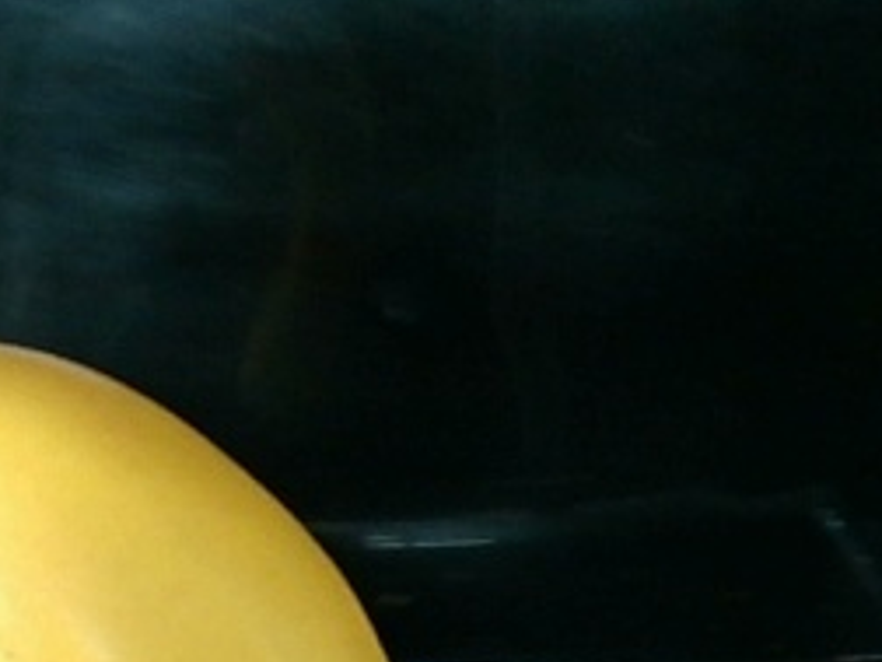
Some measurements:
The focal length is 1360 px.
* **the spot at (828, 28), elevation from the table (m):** 0.000
